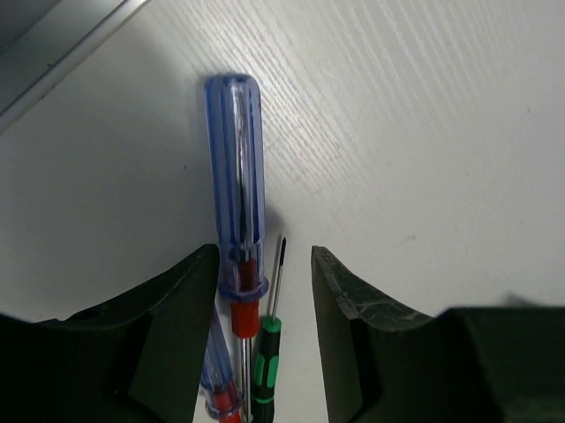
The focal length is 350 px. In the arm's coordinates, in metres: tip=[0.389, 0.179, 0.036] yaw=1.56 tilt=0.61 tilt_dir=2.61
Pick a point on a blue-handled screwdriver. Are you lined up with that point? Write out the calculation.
Blue-handled screwdriver: at (236, 195)
Spot straight below the gripper: (260, 249)
Offset right in the image ≈ -0.010 m
Offset up in the image ≈ 0.026 m
Image right, in the arm's axes = (cos(yaw), sin(yaw)) = (cos(1.56), sin(1.56)) = (0.011, 1.000)
Image up, in the arm's axes = (-sin(yaw), cos(yaw)) = (-1.000, 0.011)
Move = offset right × image right + offset up × image up = -0.010 × (0.011, 1.000) + 0.026 × (-1.000, 0.011) = (-0.026, -0.010) m
Target = tip + move = (0.389, 0.179) + (-0.026, -0.010) = (0.363, 0.169) m
Distance to move = √((-0.026)² + (-0.010)²) = 0.028 m
Lined up (within 0.02 m)? 0.028 ≥ 0.02, so no
